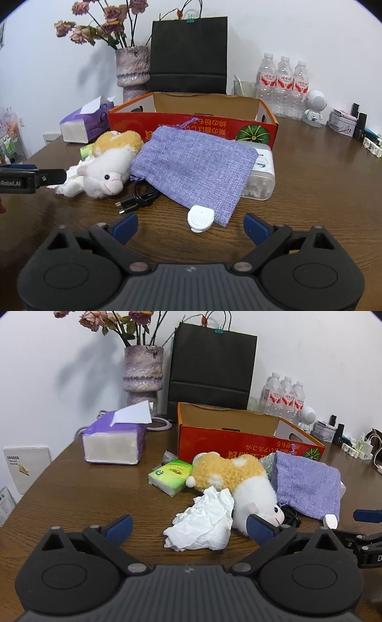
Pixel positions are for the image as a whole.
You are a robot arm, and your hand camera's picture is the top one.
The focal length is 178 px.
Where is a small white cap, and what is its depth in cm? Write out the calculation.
Location: (200, 219)
Edge pixels: (196, 233), (203, 206)
Apparent span = sqrt((203 - 196)^2 + (233 - 206)^2) = 28 px
Physical span: about 2.9 cm
Depth = focal length * physical span / apparent span = 178 * 2.9 / 28 = 18.4 cm
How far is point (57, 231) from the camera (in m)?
0.069
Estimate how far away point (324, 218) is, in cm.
18.2
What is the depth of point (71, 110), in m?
0.783
